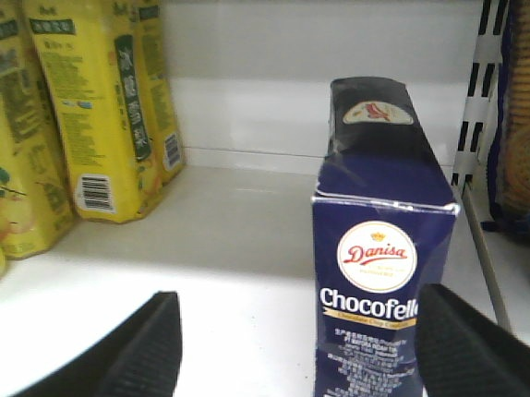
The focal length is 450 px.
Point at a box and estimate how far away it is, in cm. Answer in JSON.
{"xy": [384, 207], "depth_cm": 13.2}
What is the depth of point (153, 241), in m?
0.34
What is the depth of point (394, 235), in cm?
13.3
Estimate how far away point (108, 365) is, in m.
0.08
